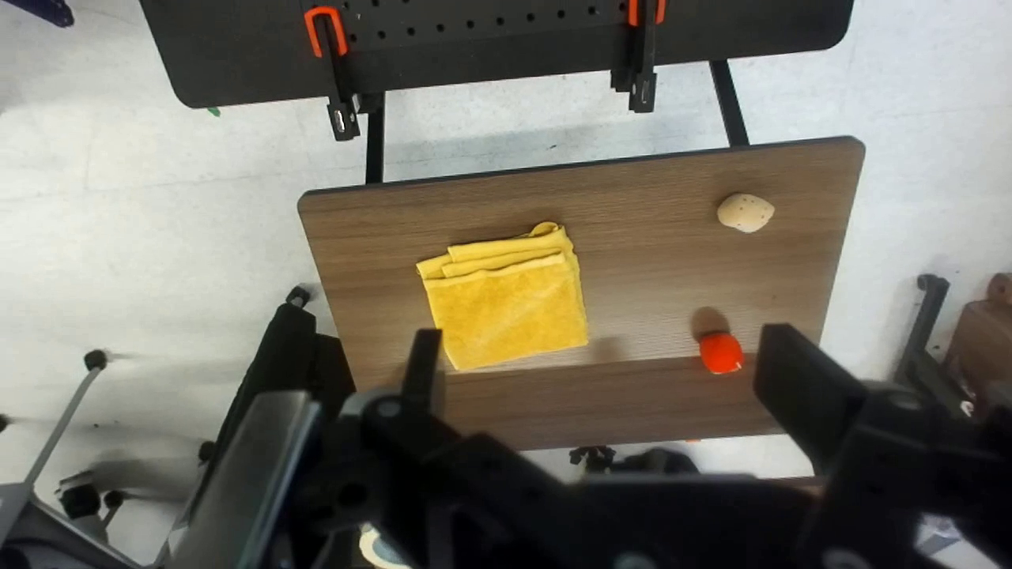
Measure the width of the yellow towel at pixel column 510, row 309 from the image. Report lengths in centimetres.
18.9 cm

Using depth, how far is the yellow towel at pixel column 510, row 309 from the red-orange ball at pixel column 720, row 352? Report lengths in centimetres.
27.5 cm

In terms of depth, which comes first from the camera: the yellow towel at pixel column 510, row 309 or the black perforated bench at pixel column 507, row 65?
the black perforated bench

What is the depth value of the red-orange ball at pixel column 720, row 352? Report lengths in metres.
0.737 m

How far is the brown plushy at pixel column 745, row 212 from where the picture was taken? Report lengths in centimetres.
63.0 cm

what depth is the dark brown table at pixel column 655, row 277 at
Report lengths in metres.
0.708 m

